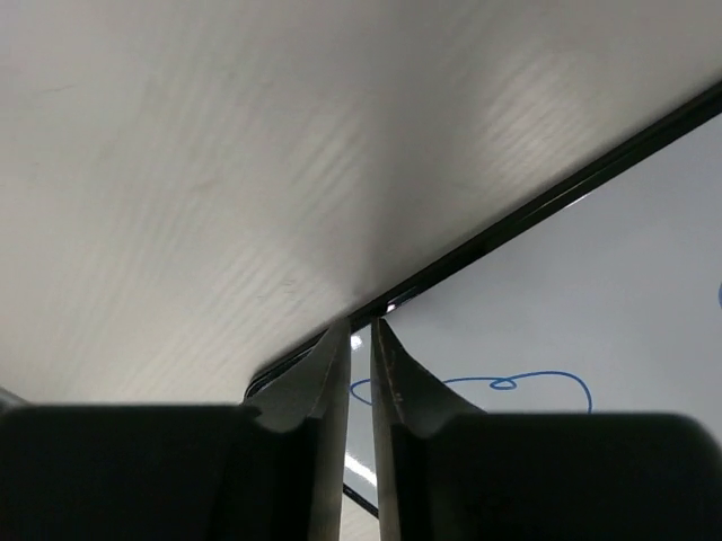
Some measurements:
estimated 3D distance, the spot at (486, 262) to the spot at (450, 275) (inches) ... 0.5
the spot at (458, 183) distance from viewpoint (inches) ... 5.5
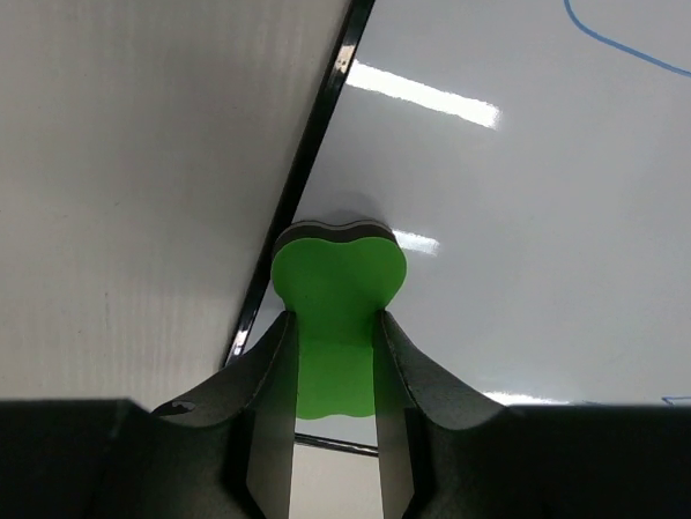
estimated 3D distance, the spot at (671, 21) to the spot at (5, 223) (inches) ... 8.4
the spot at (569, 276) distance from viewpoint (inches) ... 6.8
